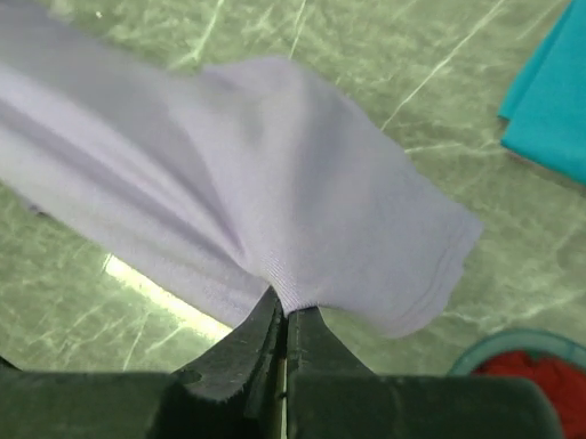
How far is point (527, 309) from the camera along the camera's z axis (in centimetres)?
45.5

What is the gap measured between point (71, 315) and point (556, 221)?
0.561m

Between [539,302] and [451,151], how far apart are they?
18.4 cm

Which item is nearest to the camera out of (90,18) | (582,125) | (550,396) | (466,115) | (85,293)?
(550,396)

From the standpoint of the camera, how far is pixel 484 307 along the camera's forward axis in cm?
46.2

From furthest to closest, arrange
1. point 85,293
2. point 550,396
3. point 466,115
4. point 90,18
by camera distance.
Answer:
1. point 90,18
2. point 85,293
3. point 466,115
4. point 550,396

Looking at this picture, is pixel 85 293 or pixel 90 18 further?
pixel 90 18

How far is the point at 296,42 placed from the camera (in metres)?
0.532

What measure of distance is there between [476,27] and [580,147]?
177mm

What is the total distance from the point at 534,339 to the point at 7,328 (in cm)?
58.9

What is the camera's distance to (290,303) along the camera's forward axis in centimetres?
12.1

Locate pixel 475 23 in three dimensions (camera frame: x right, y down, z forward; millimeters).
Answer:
(203, -219, 499)

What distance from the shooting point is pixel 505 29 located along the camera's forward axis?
0.493 meters

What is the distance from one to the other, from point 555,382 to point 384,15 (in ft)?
1.391

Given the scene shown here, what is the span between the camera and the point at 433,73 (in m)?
0.501

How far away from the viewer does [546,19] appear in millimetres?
486

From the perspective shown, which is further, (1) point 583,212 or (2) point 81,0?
(2) point 81,0

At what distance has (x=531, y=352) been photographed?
1.322ft

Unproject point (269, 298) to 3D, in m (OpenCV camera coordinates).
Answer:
(-0.007, 0.022, 0.127)

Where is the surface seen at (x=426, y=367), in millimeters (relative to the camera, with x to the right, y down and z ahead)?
(141, 157, 465)

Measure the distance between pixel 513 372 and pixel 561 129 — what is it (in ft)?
0.785

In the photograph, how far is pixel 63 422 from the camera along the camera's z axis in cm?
3.2

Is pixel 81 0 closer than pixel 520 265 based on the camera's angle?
No
